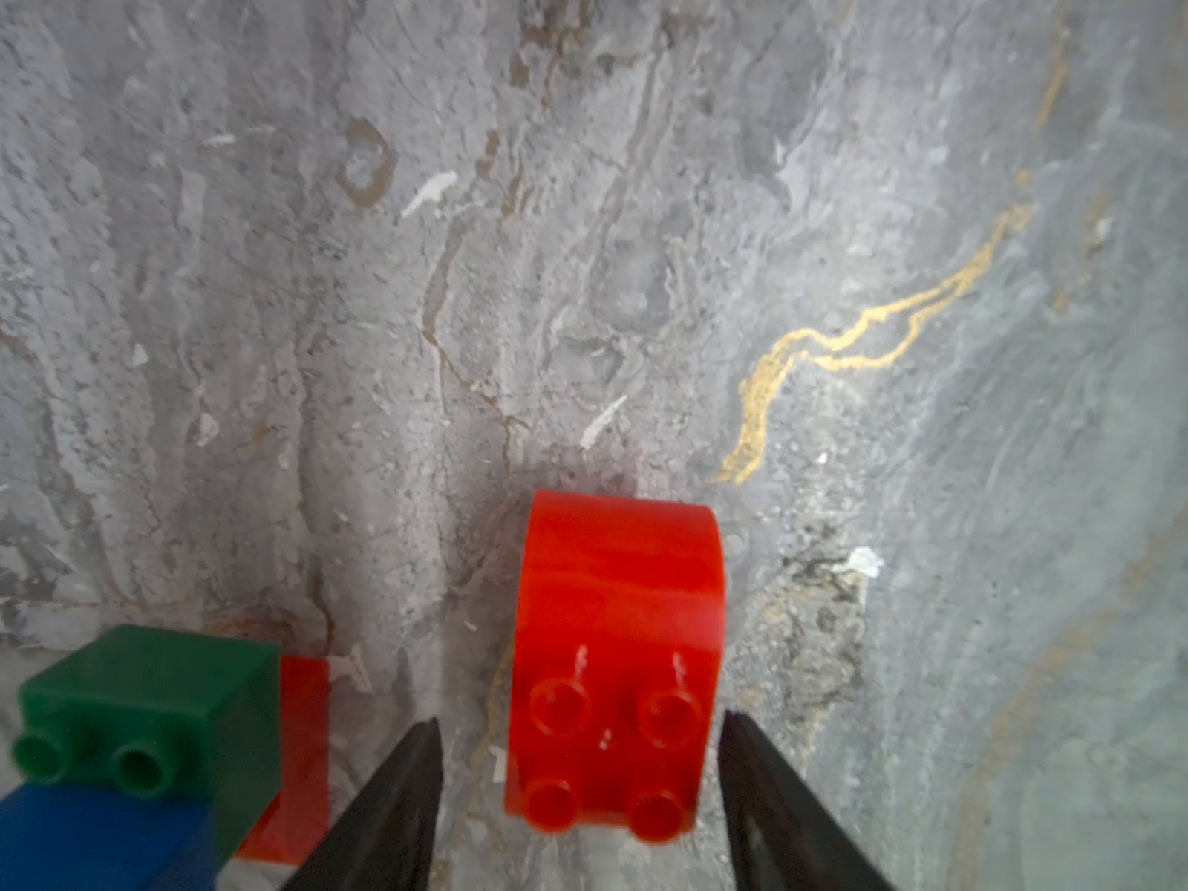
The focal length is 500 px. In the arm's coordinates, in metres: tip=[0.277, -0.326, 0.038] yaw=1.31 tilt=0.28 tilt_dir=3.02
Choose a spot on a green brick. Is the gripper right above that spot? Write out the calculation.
Green brick: at (156, 713)
Spot straight below the gripper: (585, 665)
Error right in the picture ≈ -0.067 m
Error up in the picture ≈ 0.015 m (as if seen from straight overhead; perspective puts the point's pixel below the landing spot)
Picture right, in the arm's axes = (cos(yaw), sin(yaw)) = (cos(1.31), sin(1.31)) = (0.258, 0.966)
Picture up, in the arm's axes = (-sin(yaw), cos(yaw)) = (-0.966, 0.258)
Move = error right · picture right + error up · picture up = -0.067 · (0.258, 0.966) + 0.015 · (-0.966, 0.258) = (-0.032, -0.061) m
Target = tip + move = (0.277, -0.326) + (-0.032, -0.061) = (0.245, -0.387) m
Distance to move = √((-0.032)² + (-0.061)²) = 0.069 m
Lined up (within 0.02 m)? 0.069 ≥ 0.02, so no
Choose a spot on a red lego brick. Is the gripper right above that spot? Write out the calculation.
Red lego brick: at (621, 617)
Spot straight below the gripper: (585, 665)
Error right in the picture ≈ 0.007 m
Error up in the picture ≈ 0.033 m
Picture right, in the arm's axes = (cos(yaw), sin(yaw)) = (cos(1.31), sin(1.31)) = (0.258, 0.966)
Picture up, in the arm's axes = (-sin(yaw), cos(yaw)) = (-0.966, 0.258)
Move = error right · picture right + error up · picture up = 0.007 · (0.258, 0.966) + 0.033 · (-0.966, 0.258) = (-0.030, 0.015) m
Target = tip + move = (0.277, -0.326) + (-0.030, 0.015) = (0.247, -0.311) m
Distance to move = √((-0.030)² + 0.015²) = 0.034 m
Lined up (within 0.02 m)? 0.034 ≥ 0.02, so no
